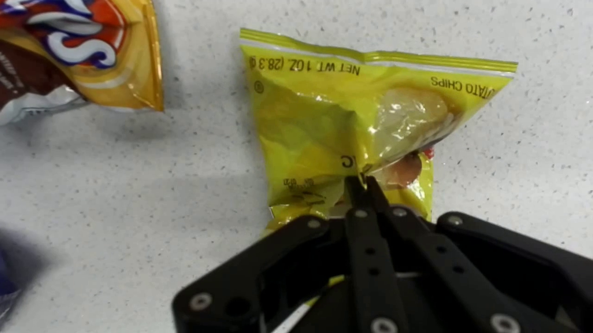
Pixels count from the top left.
**Question:** Please verify whether the lens is less than 30 centimeters from point (311, 204). True or false?
**Answer:** true

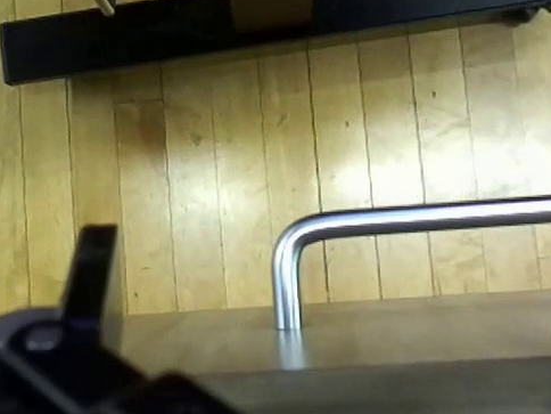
**Question:** Please verify whether the lens is less than 50 centimeters from point (169, 224). True or false?
**Answer:** false

